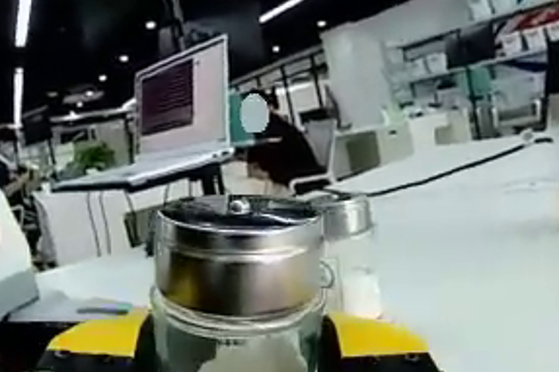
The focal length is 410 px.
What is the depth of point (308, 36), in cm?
594.2
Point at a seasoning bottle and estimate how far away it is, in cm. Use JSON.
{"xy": [234, 297], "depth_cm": 8.6}
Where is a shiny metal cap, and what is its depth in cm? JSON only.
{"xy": [234, 258], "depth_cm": 8.6}
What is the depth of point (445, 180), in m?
0.650
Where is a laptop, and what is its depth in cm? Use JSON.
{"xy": [178, 92], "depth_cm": 93.8}
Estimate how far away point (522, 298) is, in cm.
20.4
